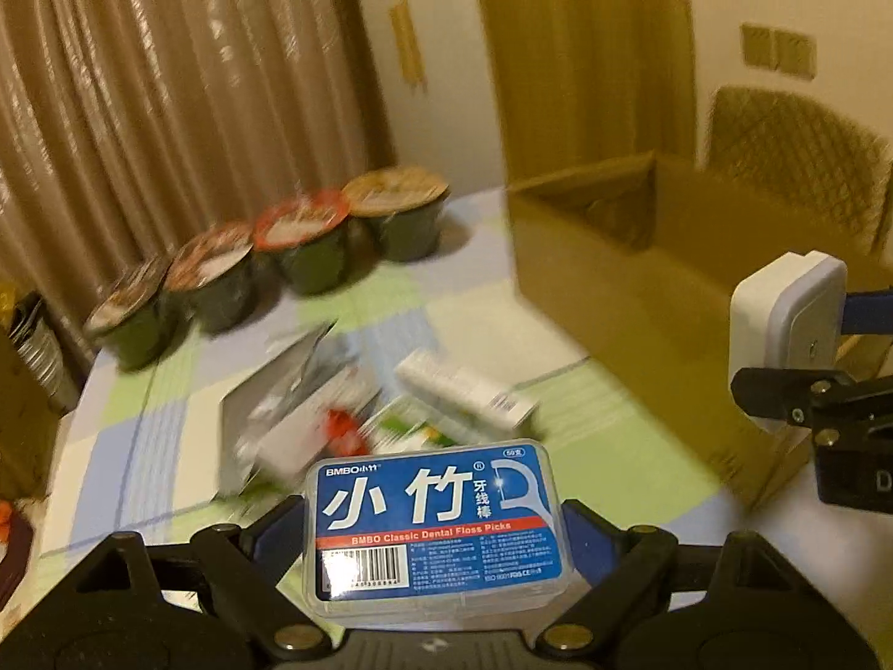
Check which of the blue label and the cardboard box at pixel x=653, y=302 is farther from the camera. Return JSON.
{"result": "cardboard box"}
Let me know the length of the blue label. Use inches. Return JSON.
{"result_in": 2.8}
